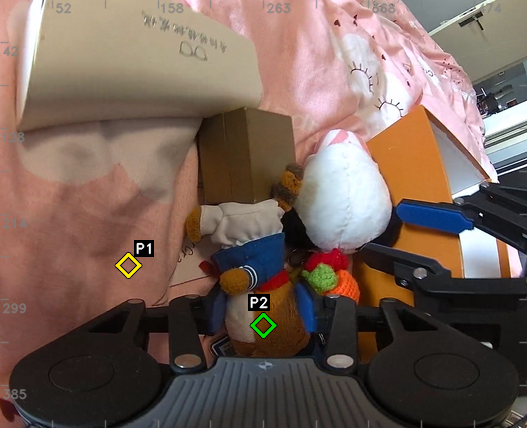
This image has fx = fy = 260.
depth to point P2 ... 5.2 inches
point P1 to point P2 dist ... 3.1 inches
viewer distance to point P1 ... 4.5 inches
